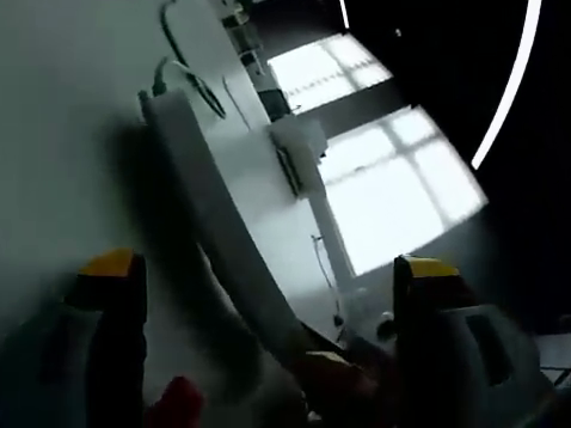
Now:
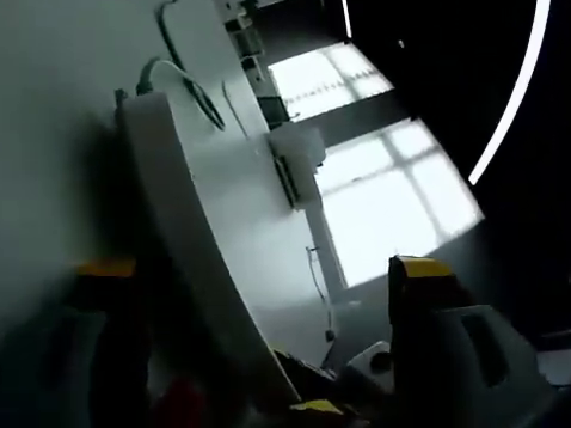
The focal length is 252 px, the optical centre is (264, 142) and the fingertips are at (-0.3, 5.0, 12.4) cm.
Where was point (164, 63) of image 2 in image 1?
[170, 62]
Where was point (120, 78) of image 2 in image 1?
[133, 77]
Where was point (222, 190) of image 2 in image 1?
[229, 178]
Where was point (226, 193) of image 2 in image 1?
[232, 184]
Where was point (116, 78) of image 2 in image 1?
[131, 78]
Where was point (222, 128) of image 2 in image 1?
[225, 120]
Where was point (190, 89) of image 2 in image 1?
[193, 82]
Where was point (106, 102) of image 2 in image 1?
[127, 102]
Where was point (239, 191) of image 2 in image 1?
[244, 183]
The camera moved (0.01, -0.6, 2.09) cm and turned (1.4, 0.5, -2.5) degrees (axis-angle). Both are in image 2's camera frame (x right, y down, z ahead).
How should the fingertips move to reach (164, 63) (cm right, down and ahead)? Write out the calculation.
In image 1: (170, 62)
Lens distortion: too large to triangulate
Estimated depth ~ 25.2 cm
Right of the camera ~ -11.1 cm
Down from the camera ~ -8.6 cm
From the fingertips = (right, down, depth) - fingertips = (-11.1, -8.6, 25.2) - (-0.3, 5.0, 12.4) = (-10.8, -13.6, 12.8) cm
Between the fingers? no
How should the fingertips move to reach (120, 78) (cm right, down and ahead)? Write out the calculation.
In image 1: (133, 77)
Lens distortion: too large to triangulate
Estimated depth ~ 16.2 cm
Right of the camera ~ -10.9 cm
Down from the camera ~ -4.8 cm
From the fingertips = (right, down, depth) - fingertips = (-10.9, -4.8, 16.2) - (-0.3, 5.0, 12.4) = (-10.6, -9.8, 3.8) cm
Between the fingers? no
